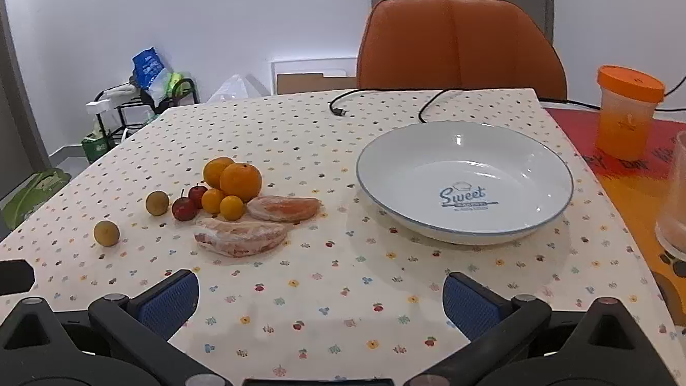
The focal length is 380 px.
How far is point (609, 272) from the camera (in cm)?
23.9
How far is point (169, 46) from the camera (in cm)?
197.1
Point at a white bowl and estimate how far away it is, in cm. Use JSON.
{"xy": [460, 182], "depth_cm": 37.4}
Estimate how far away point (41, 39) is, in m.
2.107
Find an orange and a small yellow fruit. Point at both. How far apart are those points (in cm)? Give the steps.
Orange: at (240, 179), depth ≈ 38.1 cm
Small yellow fruit: at (231, 207), depth ≈ 36.3 cm
Offset in the image plane ≈ 2.7 cm
Depth offset = 38.1 - 36.3 = 1.8 cm
Total distance = sqrt(offset in the image plane^2 + depth offset^2) = sqrt(2.7^2 + 1.8^2) = 3.2 cm
